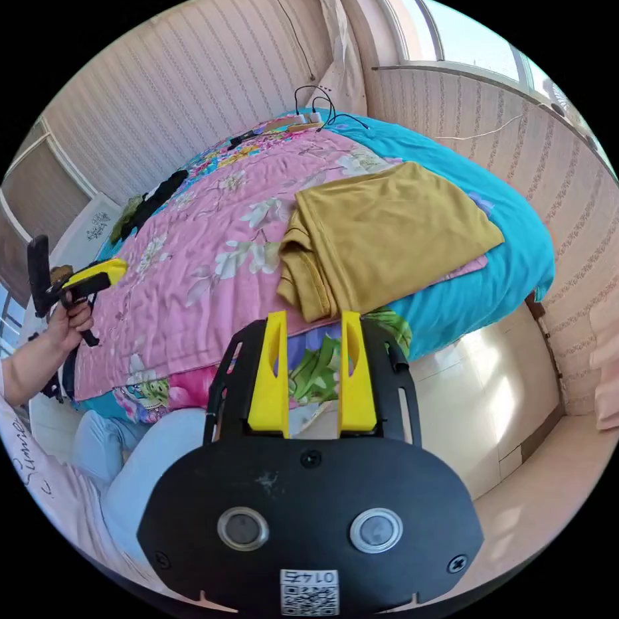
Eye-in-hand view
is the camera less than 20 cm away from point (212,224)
No
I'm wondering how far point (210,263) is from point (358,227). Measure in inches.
Approx. 10.7 in
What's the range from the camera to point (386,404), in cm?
Approx. 6.2 cm
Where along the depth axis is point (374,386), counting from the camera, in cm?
Approx. 7.0 cm
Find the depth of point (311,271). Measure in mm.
Approx. 228 mm
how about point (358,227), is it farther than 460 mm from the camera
No
